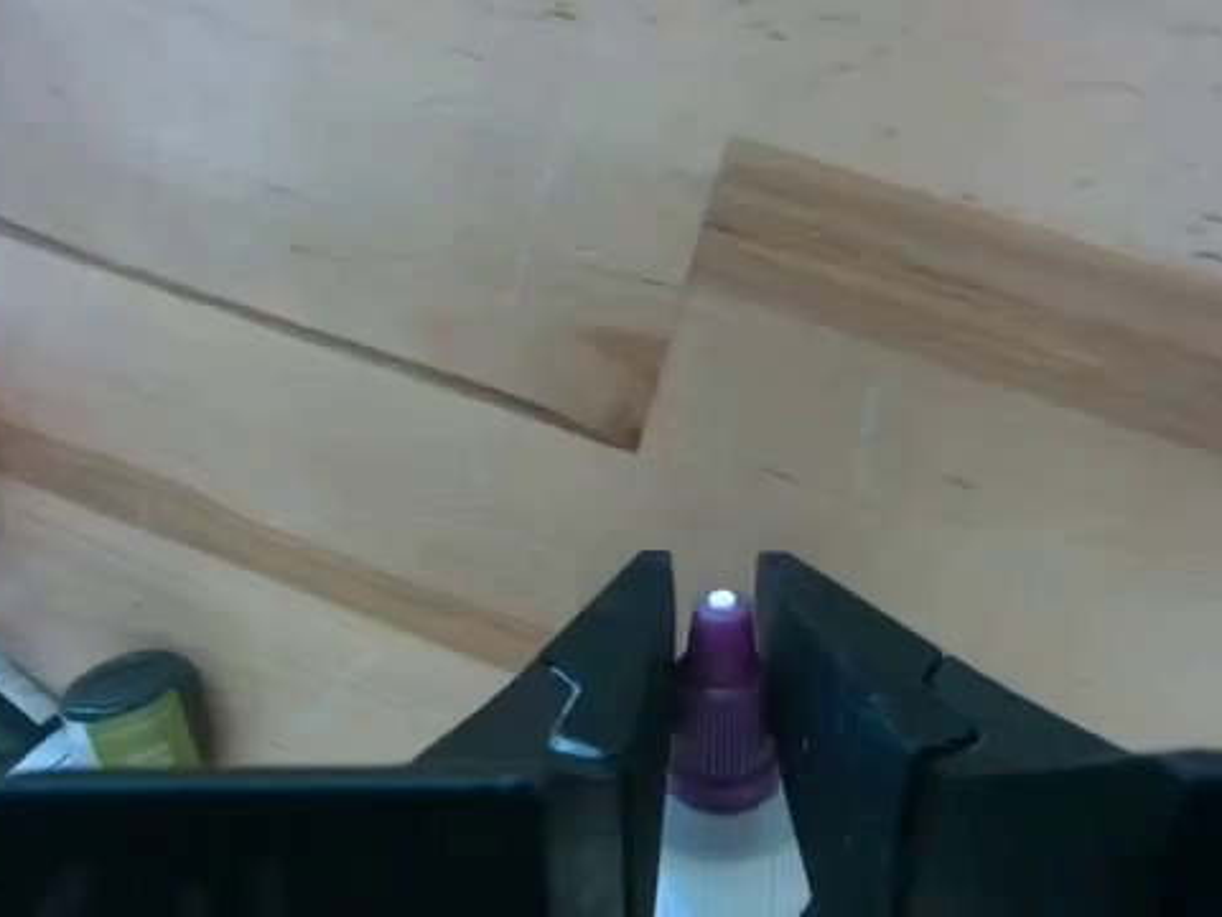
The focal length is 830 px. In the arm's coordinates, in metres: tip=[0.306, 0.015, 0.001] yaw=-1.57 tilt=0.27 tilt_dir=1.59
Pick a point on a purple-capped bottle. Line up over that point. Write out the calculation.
Purple-capped bottle: at (719, 694)
Spot straight below the gripper: (735, 598)
Error right in the image: about 0.002 m
Error up in the image: about -0.003 m
Image right, in the arm's axes = (cos(yaw), sin(yaw)) = (cos(-1.57), sin(-1.57)) = (0.001, -1.000)
Image up, in the arm's axes = (-sin(yaw), cos(yaw)) = (1.000, 0.001)
Move = error right * image right + error up * image up = 0.002 * (0.001, -1.000) + (-0.003) * (1.000, 0.001) = (-0.003, -0.002) m
New position = tip + move = (0.306, 0.015) + (-0.003, -0.002) = (0.303, 0.013) m
Distance to move = sqrt((-0.003)^2 + (-0.002)^2) = 0.004 m
Lined up already (within 0.02 m)? 0.004 < 0.02, so yes
